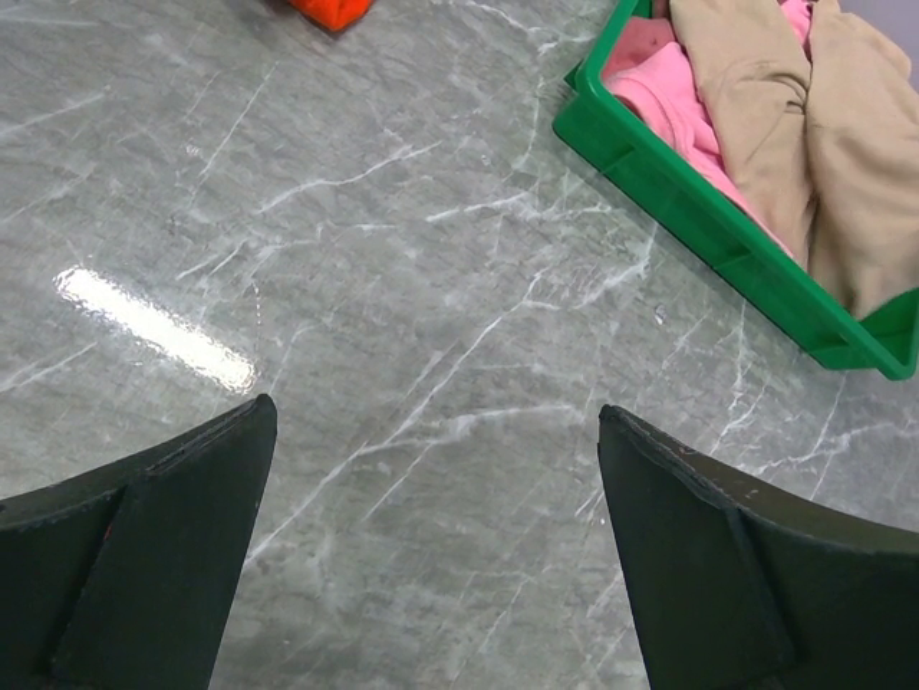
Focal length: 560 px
| TCP lateral offset to the tan cloth at column 751, row 65 (millimeters; positive means left) | -217 |
| estimated depth of the green tray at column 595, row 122 (millimeters) | 382 |
| fingertip advance needed to reach the tan cloth at column 751, row 65 (millimeters) | 340 |
| hand lateral shift for the green tray (millimeters; use signs: + is left) | -96 |
